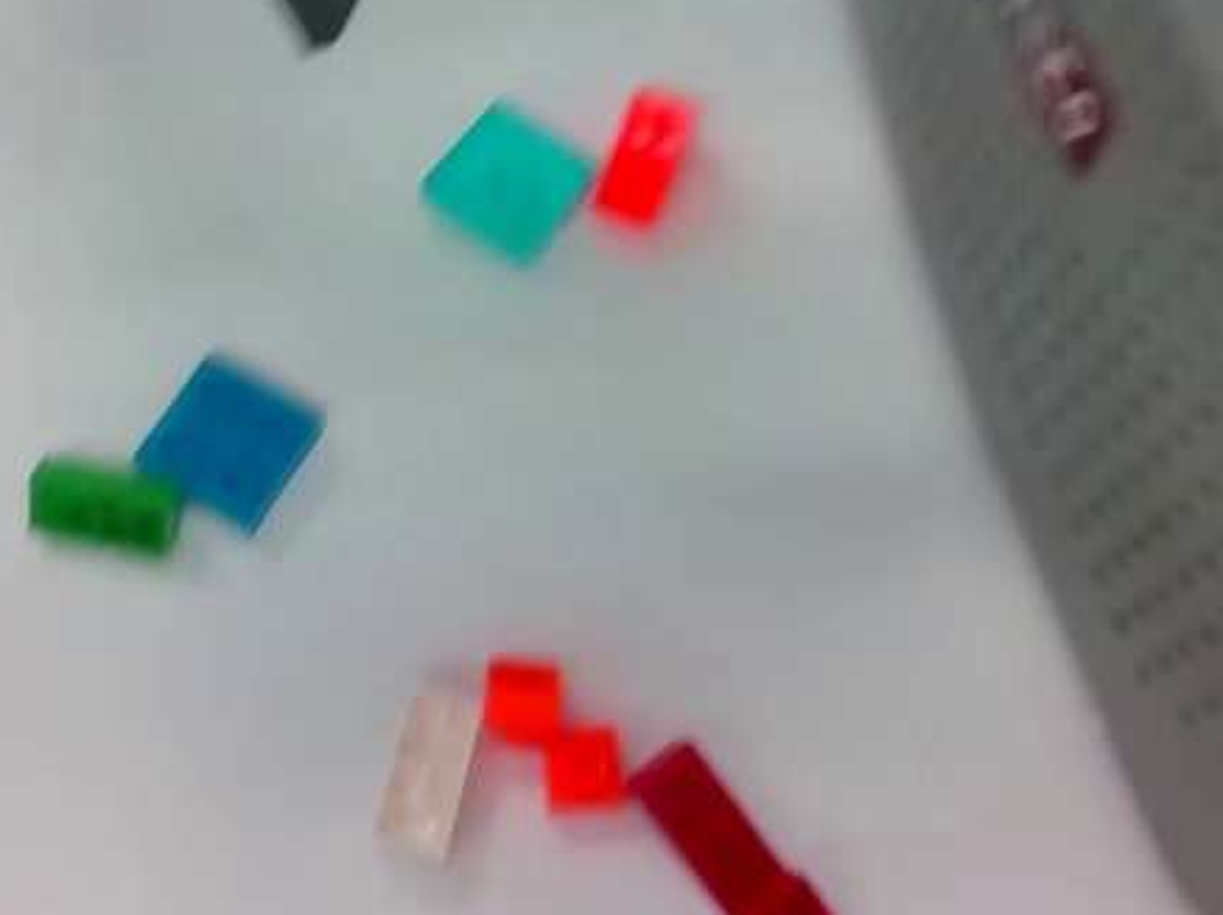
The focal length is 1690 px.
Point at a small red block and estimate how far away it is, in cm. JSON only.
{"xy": [589, 754], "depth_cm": 34.5}
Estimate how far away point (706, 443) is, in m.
0.384
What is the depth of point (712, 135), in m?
0.421
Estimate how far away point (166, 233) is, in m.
0.409
